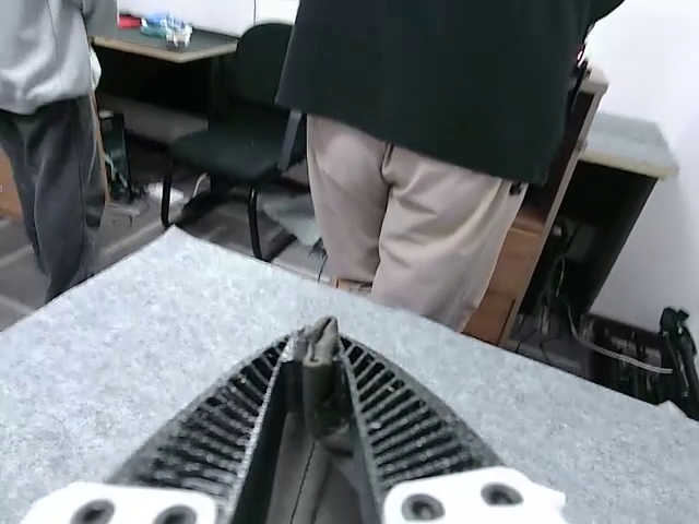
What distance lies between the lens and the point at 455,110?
59.1cm

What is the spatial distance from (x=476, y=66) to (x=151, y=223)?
170.8 cm

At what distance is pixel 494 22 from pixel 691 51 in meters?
0.970

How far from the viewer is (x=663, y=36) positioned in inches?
47.49

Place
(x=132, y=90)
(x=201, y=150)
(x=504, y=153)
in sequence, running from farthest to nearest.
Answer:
(x=132, y=90) → (x=201, y=150) → (x=504, y=153)

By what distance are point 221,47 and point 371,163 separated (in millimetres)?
1411

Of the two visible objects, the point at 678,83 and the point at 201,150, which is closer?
the point at 678,83

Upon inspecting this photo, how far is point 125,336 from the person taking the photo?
598mm

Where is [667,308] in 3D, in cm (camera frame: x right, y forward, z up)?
(98.2, 148.1, -15.6)

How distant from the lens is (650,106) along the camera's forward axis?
4.233 feet

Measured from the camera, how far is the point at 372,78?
608 millimetres

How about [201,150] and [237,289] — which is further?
[201,150]

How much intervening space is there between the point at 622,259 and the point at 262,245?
4.002 feet

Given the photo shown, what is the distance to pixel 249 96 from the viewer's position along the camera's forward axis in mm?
2026

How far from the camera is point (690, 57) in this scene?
3.919ft

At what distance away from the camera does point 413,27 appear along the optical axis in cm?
56.0

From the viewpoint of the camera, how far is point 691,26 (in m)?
1.165

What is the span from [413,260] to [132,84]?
6.898 ft

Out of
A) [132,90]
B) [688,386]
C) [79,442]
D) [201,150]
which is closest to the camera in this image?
[79,442]

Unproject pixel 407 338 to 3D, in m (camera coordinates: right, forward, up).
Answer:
(0.085, 0.601, -0.100)

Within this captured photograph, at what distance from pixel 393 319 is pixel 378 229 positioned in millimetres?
196

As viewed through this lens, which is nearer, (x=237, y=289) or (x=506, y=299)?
(x=237, y=289)

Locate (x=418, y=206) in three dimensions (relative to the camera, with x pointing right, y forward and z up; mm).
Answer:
(111, 674, 67)
